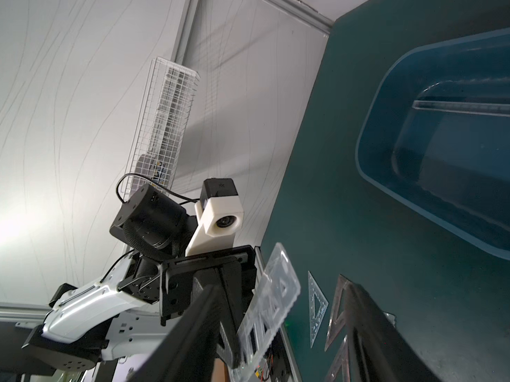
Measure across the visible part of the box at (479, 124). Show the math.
True size ≈ 17.8 cm
Edge pixels: (479, 37), (479, 248)
Size in pixels = 248 − 37 = 211 px
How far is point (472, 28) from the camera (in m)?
0.300
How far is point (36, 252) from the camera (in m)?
0.625
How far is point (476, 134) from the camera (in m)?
0.261
